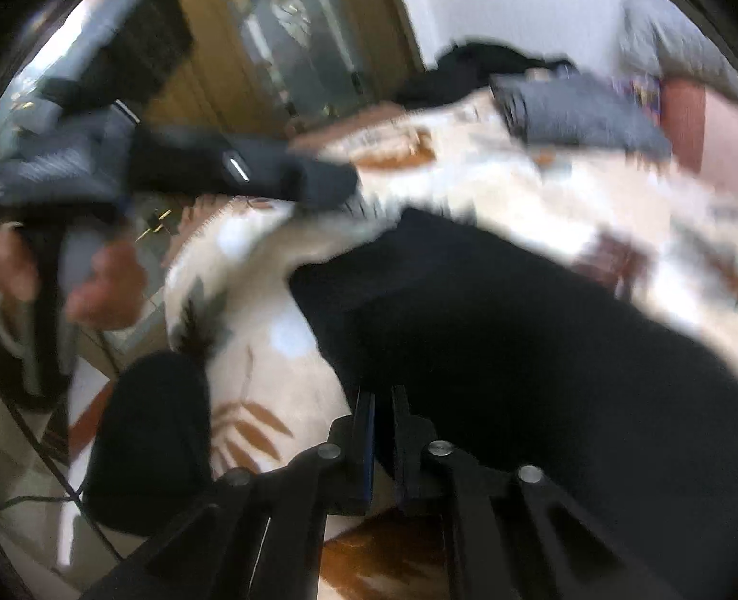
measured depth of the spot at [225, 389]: 18cm
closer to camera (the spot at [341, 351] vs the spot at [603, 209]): the spot at [341, 351]
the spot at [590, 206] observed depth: 19cm
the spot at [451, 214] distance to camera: 22cm
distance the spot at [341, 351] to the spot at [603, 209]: 25cm
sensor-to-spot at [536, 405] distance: 10cm
